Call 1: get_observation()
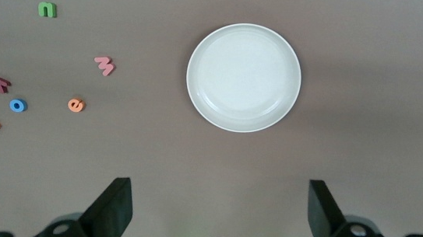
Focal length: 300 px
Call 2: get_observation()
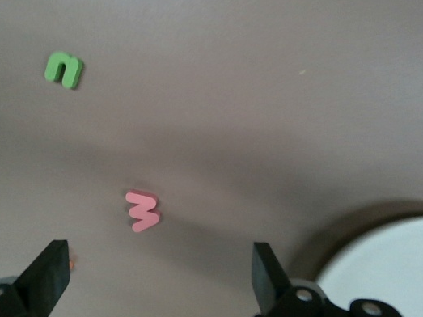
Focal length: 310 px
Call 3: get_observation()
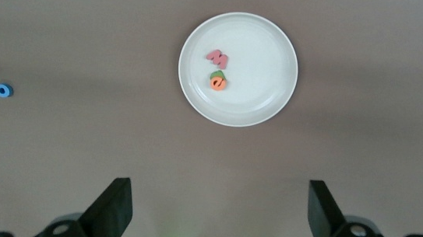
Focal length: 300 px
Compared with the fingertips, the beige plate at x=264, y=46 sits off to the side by 5.1 centimetres right.
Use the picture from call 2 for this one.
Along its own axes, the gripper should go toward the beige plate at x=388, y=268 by 18.3 centimetres right and 6.2 centimetres down.
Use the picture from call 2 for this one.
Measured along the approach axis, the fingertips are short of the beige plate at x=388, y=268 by 8.7 centimetres.
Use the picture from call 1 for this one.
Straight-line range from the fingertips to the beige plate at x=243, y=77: 38.4 centimetres.
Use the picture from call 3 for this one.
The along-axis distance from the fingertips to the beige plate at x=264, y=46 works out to 35.4 centimetres.
